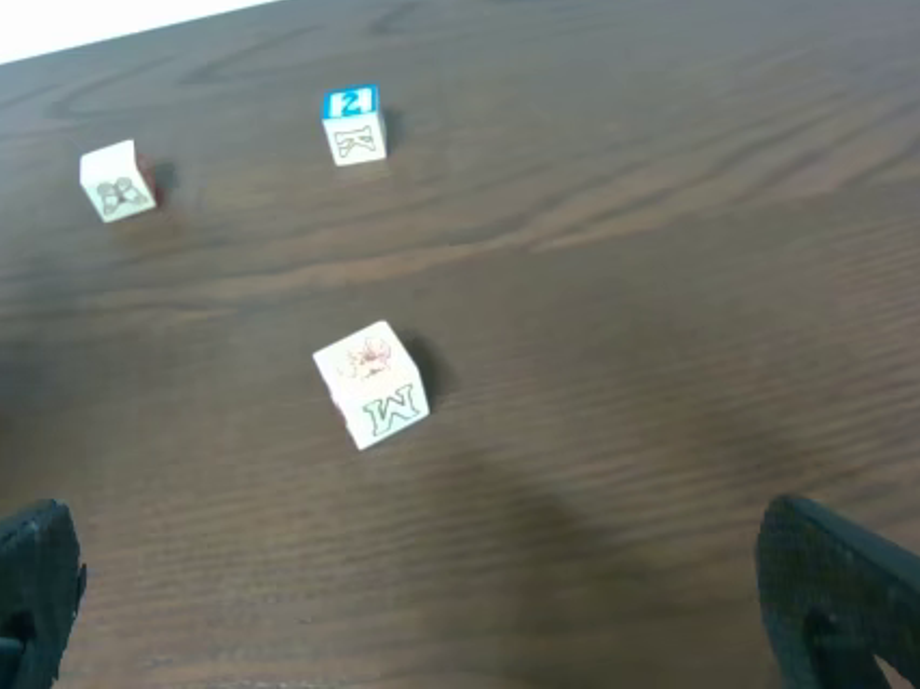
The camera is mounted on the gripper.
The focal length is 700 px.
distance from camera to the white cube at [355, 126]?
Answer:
0.37 metres.
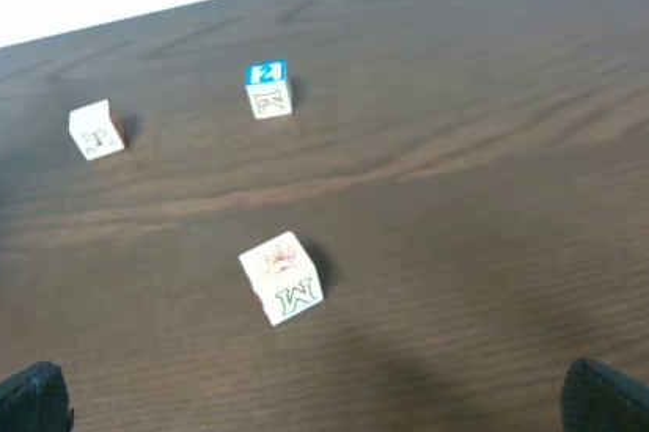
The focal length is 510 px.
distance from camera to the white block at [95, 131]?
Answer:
0.38 metres.
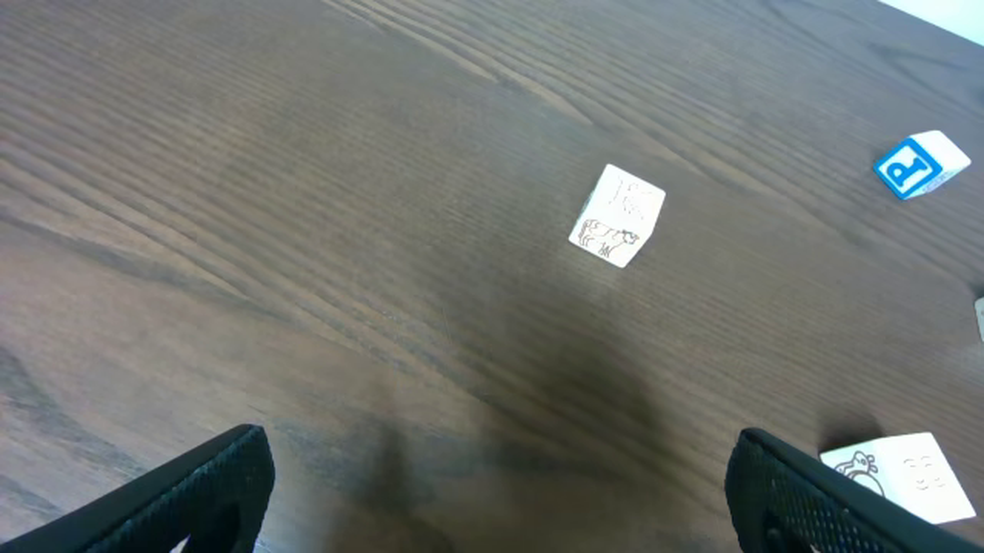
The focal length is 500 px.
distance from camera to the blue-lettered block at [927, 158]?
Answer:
0.30 metres.
